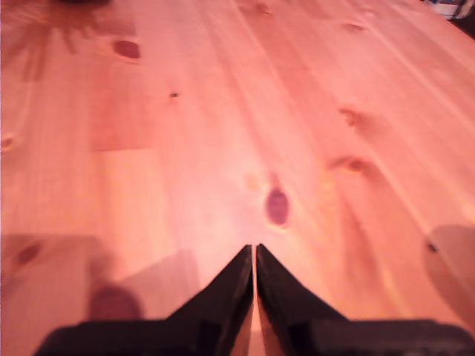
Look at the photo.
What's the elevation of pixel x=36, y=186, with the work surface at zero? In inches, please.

0.0

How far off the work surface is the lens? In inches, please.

7.6

